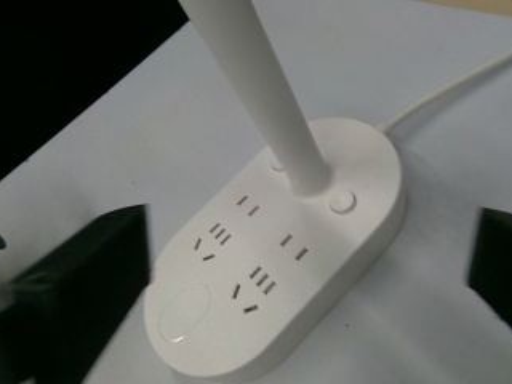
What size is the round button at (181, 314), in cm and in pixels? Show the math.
Physical size ≈ 3.5 cm
Endpoints: (162, 334), (207, 289)
Size in the image = √((207 − 162)² + (334 − 289)²) = 64 px
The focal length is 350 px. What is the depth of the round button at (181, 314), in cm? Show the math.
Distance = focal length × physical size / size in the image = 350 × 3.5 / 64 = 19.1 cm
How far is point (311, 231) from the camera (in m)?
0.190
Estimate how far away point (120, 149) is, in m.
0.361
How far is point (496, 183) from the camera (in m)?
0.197
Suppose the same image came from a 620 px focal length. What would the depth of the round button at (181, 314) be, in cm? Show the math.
Distance = focal length × physical size / size in the image = 620 × 3.5 / 64 = 33.9 cm
